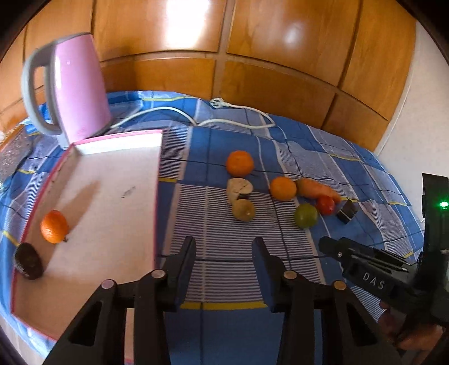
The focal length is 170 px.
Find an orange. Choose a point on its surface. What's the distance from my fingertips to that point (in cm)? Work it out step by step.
Where the fingertips would meet: at (222, 239), depth ≈ 13.1 cm
Orange: at (239, 162), depth ≈ 23.9 cm
Forward = object depth − fingertip depth = 23.9 − 13.1 = 10.8 cm
Right of the fingertips ≈ 2.4 cm
Down from the fingertips ≈ -8.0 cm
Distance = √(forward² + right² + down²) = √(10.8² + 2.4² + (-8.0)²) = 13.7 cm
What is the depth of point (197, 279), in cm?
14.6
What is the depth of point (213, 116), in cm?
38.0
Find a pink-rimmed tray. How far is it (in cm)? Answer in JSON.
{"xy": [102, 184], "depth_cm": 19.9}
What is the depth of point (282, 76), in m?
0.381
